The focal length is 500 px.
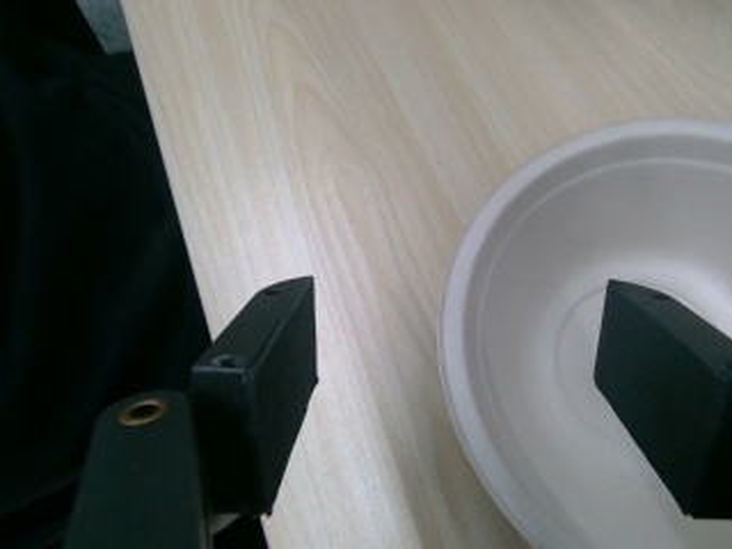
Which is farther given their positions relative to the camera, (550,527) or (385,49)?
(385,49)

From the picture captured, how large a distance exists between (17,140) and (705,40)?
334mm

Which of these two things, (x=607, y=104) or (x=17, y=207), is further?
(x=17, y=207)

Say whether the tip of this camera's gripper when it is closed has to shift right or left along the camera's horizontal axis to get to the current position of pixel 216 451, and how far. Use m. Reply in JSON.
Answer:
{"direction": "left", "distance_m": 0.039}

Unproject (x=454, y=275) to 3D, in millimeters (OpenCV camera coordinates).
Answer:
(25, 0, 140)

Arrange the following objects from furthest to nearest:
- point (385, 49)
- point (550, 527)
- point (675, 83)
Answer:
1. point (385, 49)
2. point (675, 83)
3. point (550, 527)

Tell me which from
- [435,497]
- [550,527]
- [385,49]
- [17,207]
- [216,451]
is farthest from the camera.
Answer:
[17,207]

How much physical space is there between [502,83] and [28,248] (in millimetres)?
237

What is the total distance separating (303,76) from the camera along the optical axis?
0.755 feet

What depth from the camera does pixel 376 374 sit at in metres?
0.178

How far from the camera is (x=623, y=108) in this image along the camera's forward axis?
0.195 meters

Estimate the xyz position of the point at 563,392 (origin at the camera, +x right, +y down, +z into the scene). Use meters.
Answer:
(0.067, 0.040, 0.163)

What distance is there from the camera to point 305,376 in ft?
0.313

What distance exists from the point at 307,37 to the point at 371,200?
94 millimetres

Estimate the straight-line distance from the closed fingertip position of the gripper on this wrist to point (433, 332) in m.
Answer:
0.070

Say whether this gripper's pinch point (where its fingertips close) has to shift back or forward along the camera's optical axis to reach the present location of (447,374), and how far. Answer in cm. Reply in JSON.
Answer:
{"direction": "forward", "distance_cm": 2.0}

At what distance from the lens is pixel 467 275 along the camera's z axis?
139 mm

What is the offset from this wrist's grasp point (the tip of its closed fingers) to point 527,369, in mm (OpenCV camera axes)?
(36, 26, 54)

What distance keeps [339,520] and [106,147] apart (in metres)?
0.244

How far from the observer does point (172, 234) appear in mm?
288

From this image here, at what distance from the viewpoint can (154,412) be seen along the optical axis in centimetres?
7.0

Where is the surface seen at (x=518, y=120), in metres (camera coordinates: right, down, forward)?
(0.064, -0.065, 0.203)

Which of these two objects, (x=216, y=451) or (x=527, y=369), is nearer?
(x=216, y=451)

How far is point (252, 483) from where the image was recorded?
0.072 m

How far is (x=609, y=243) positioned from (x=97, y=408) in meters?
0.244

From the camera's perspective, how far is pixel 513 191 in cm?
14.4

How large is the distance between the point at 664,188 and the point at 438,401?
0.337ft
